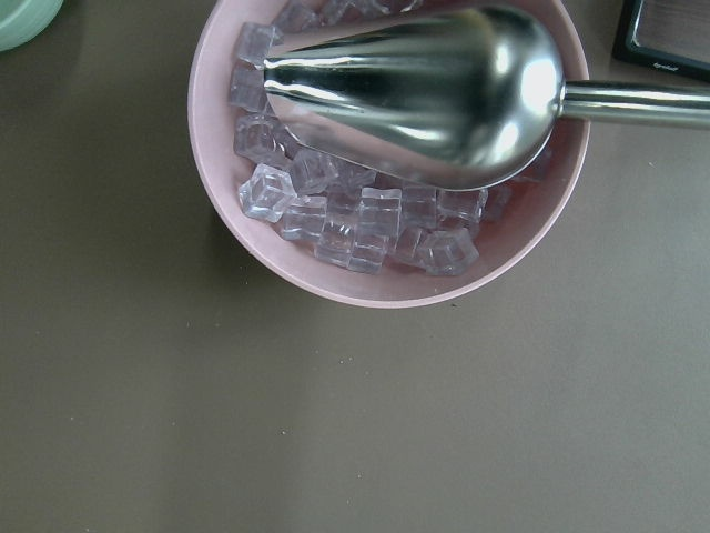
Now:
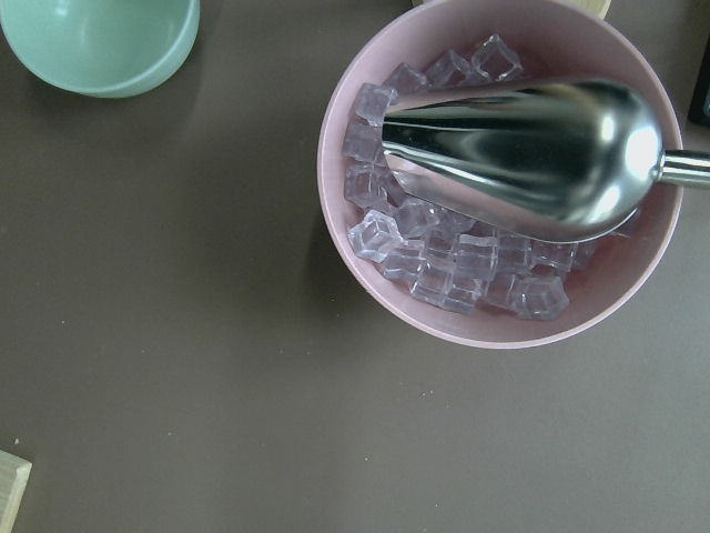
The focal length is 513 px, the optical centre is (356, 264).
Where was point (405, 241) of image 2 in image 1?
[305, 198]
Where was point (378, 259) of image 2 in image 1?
[274, 218]
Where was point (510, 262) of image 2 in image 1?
[417, 215]
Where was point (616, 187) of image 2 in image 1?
[513, 123]
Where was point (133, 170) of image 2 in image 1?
[13, 135]
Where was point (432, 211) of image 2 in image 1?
[330, 164]
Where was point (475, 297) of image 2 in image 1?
[382, 255]
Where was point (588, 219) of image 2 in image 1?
[489, 161]
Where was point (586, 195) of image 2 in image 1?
[483, 135]
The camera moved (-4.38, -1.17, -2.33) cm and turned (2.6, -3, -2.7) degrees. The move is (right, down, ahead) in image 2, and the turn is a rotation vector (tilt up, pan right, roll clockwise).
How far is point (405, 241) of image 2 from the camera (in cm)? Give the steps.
Same point in image 1: (305, 198)
Lens distortion: small
Without the rotation = (305, 198) rotated by (-2.6, 3, 2.7) degrees = (335, 220)
Parallax in x = 335 − 405 = -70 px
Pixels from centre = 335 − 356 = -21 px
Depth = (focal length × move right − pixels from centre × move ahead) / parallax = (513 × (-4.38) − (-21) × (-2.33)) / (-70) = (-2246.94 − 48.93) / (-70) = -2295.87 / (-70) = 32.8 cm
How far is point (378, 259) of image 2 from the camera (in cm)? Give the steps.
Same point in image 1: (274, 218)
Lens distortion: small
Without the rotation = (274, 218) rotated by (-2.6, 3, 2.7) degrees = (303, 238)
Parallax in x = 303 − 378 = -75 px
Pixels from centre = 303 − 356 = -53 px
Depth = (focal length × move right − pixels from centre × move ahead) / parallax = (513 × (-4.38) − (-53) × (-2.33)) / (-75) = (-2246.94 − 123.49) / (-75) = -2370.43 / (-75) = 31.6 cm
